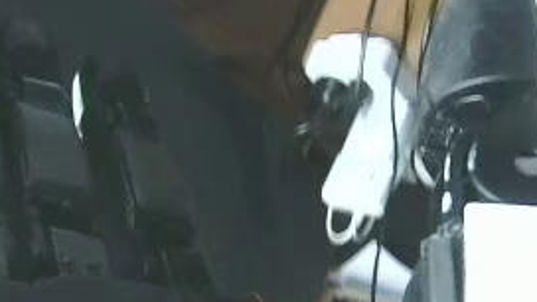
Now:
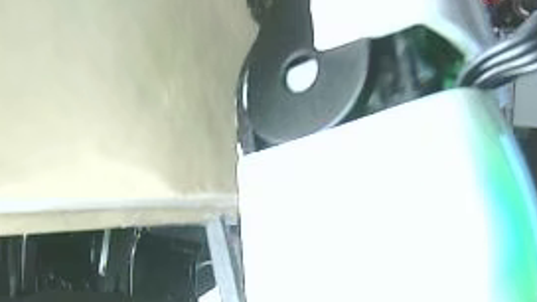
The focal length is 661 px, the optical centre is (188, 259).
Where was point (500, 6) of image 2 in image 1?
out of view
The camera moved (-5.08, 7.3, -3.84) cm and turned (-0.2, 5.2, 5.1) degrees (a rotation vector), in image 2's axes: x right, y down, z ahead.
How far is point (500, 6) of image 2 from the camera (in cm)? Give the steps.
Same point in image 1: out of view, so can't triangulate
Depth by eye ≈ 62.5 cm
